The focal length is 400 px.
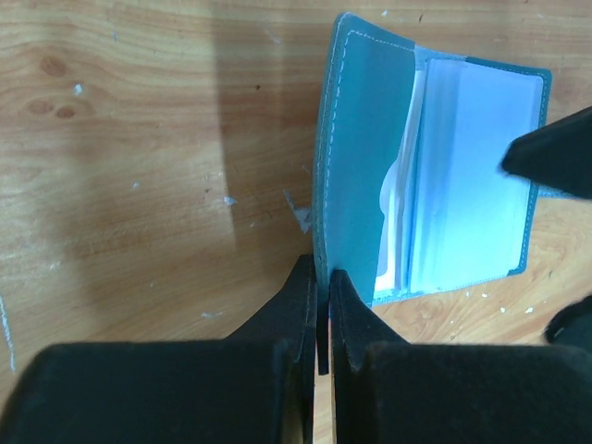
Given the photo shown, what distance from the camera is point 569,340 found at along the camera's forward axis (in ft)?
0.24

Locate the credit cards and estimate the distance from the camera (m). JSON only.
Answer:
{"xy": [395, 208], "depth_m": 0.160}

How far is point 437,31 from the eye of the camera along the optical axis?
15.7 cm

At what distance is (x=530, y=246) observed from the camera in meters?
0.21

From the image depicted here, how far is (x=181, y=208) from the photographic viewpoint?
0.13 meters

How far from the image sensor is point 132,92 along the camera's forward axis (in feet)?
0.38

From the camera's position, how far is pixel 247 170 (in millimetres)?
135

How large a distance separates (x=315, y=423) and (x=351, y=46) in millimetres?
148

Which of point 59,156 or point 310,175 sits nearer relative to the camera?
point 59,156

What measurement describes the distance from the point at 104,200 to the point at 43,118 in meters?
0.03

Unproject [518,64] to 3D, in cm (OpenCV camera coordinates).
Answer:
(10.6, -7.5, 18.0)

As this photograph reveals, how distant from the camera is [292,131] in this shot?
0.14 meters

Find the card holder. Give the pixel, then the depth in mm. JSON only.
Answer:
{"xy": [364, 166], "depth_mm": 132}

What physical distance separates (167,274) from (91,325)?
0.085 feet

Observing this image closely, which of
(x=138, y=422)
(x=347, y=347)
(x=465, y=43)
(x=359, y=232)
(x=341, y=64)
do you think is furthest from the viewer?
(x=465, y=43)

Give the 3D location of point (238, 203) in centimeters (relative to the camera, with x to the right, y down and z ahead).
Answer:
(-1.9, -0.6, 13.6)

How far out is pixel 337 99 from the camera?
107 mm

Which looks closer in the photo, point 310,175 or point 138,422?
point 138,422

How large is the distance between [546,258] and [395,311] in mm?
113
